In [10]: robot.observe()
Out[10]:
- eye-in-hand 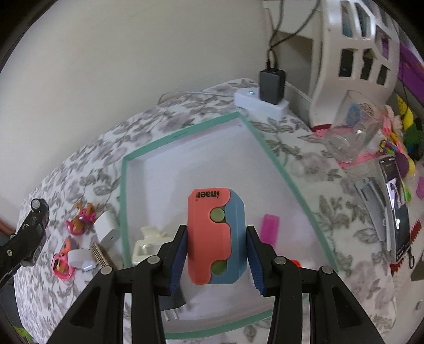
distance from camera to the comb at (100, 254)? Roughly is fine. From where the picture was taken, the comb at (100, 254) is about 19 cm away.
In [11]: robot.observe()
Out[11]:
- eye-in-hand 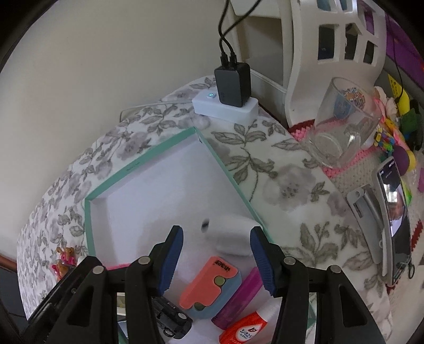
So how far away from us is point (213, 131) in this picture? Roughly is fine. The photo places point (213, 131) at a depth of 26 cm.
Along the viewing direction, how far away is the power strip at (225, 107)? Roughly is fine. The distance between the lens and the power strip at (225, 107) is 25 cm.
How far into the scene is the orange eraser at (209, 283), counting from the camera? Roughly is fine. In camera coordinates, the orange eraser at (209, 283) has a depth of 14 cm.
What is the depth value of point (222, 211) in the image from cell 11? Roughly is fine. The camera's distance to point (222, 211) in the image from cell 11 comes out to 20 cm.
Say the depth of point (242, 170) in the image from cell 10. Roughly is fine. The distance between the lens and point (242, 170) in the image from cell 10 is 24 cm.
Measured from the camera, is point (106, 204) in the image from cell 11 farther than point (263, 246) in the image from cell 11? Yes.
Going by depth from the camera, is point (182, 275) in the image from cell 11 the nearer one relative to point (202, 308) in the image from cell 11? No.
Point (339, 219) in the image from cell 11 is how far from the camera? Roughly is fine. The estimated depth of point (339, 219) in the image from cell 11 from the camera is 16 cm.
